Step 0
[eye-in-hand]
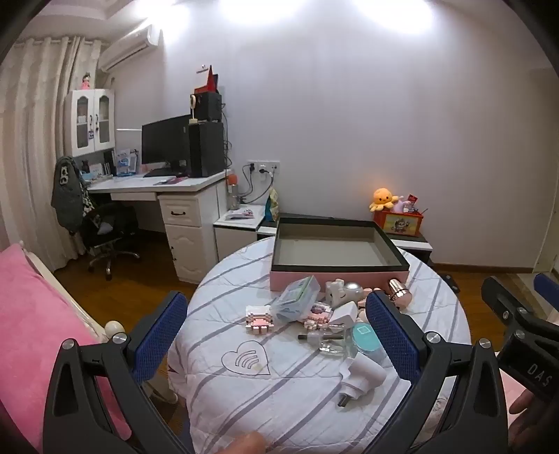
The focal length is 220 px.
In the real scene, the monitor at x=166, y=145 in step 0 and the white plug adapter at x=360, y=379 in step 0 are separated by 1.812m, point to point.
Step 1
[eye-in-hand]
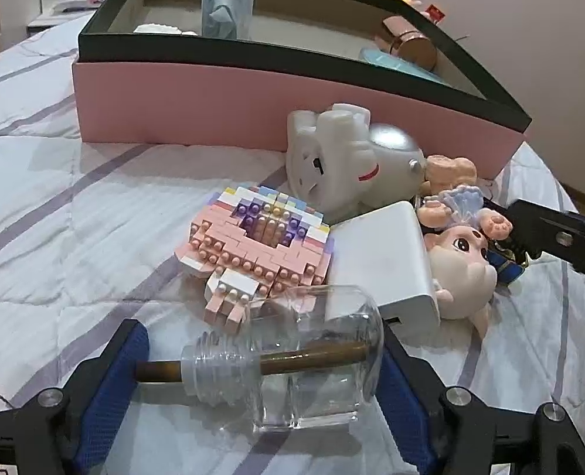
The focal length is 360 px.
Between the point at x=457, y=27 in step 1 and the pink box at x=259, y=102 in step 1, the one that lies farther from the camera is the point at x=457, y=27 in step 1.
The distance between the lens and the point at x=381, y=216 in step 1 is 0.142m.
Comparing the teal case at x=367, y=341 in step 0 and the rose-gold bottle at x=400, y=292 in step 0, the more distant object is the rose-gold bottle.
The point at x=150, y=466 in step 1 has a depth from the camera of 0.086m.
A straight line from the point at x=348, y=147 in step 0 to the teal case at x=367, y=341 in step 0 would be 1.392m long.
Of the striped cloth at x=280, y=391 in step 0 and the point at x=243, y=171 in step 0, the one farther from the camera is the point at x=243, y=171 in step 0.
